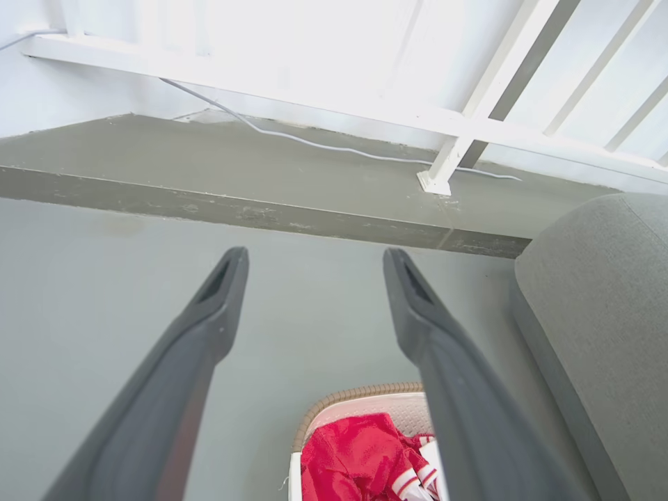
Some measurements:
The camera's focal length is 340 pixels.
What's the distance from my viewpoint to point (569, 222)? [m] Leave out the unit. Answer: 0.575
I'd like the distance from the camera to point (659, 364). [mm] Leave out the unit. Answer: 427
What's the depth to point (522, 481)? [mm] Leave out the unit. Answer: 54
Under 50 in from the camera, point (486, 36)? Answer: Yes.
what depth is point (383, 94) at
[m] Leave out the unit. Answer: 0.665
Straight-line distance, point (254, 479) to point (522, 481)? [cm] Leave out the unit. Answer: 46.1
